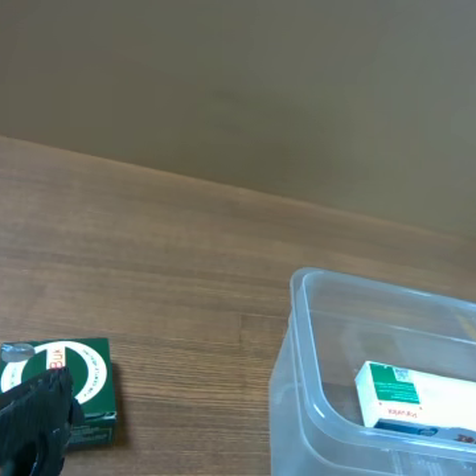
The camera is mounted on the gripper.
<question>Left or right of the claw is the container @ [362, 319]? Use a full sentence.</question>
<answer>Horizontally, the container @ [362, 319] is offset from the gripper to the right.</answer>
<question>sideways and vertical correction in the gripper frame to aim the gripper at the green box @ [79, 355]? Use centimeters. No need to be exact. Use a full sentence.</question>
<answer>It's 13 centimeters to the left and 11 centimeters down in the gripper's frame.</answer>
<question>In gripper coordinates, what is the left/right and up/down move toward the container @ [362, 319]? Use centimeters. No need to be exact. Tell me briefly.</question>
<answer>Move 6 centimeters to the right and 12 centimeters down.</answer>
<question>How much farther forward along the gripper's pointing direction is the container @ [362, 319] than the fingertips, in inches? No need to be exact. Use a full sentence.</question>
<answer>In the gripper's forward direction, the gap from the tips to the container @ [362, 319] measures 7 inches.</answer>
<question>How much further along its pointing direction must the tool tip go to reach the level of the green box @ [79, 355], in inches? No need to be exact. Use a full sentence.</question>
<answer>The approach-axis offset between the TCP and the green box @ [79, 355] is 5 inches.</answer>
